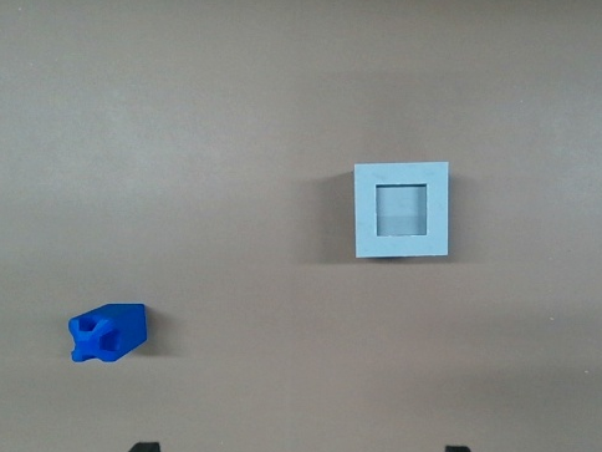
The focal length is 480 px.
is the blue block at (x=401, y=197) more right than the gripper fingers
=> yes
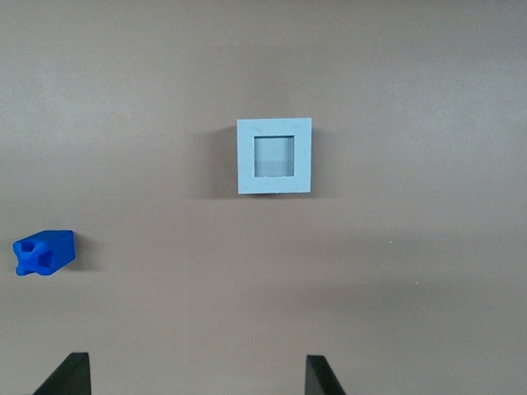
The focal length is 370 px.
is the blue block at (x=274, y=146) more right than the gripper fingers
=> yes
